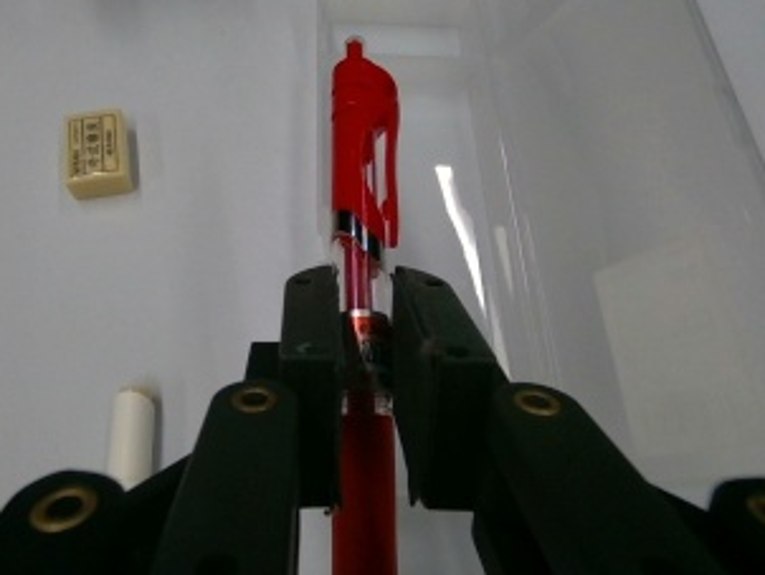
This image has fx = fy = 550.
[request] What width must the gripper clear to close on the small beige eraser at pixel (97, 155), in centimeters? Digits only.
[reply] 2.4
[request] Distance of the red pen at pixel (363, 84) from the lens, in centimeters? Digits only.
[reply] 11.2
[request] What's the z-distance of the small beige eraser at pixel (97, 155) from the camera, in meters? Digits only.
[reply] 0.209
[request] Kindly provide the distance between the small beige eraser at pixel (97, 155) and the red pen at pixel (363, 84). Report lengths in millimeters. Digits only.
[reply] 133
